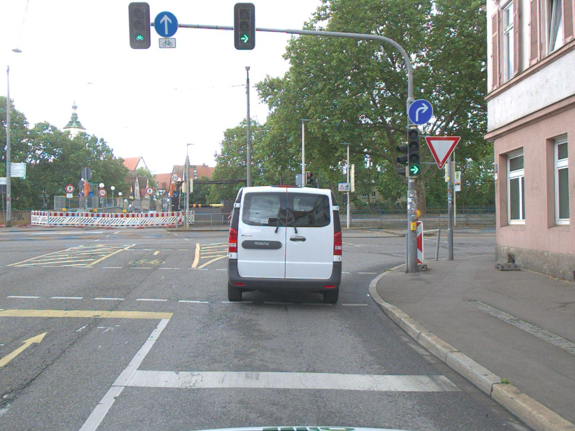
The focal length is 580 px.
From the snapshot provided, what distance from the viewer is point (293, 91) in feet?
129

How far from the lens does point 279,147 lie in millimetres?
45046

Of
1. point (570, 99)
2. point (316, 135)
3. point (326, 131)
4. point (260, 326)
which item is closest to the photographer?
point (260, 326)

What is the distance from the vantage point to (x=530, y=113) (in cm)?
1342

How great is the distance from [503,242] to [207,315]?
10040 millimetres

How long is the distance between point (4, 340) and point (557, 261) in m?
10.7

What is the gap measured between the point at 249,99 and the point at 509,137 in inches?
1154

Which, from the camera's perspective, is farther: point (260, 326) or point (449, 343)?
point (260, 326)

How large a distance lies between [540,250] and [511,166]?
3100 millimetres

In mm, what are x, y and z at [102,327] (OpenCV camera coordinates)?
(-2334, 1349, 7274)

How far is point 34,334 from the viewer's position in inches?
267

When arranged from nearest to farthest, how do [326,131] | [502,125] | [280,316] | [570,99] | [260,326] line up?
[260,326] < [280,316] < [570,99] < [502,125] < [326,131]

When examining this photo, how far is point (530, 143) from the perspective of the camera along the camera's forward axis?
13.7 m

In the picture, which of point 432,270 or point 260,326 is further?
point 432,270

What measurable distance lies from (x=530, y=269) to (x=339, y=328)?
24.8 feet

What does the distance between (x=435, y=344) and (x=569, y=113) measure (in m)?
7.33

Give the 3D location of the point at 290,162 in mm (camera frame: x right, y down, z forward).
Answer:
(187, -3839, 44068)

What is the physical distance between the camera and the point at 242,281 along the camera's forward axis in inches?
341

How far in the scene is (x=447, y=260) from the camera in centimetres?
1684

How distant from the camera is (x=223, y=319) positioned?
26.5 ft

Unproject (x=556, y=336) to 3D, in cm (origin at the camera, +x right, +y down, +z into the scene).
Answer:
(319, 137, 695)

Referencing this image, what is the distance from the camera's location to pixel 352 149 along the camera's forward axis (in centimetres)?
4596

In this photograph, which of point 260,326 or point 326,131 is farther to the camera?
point 326,131
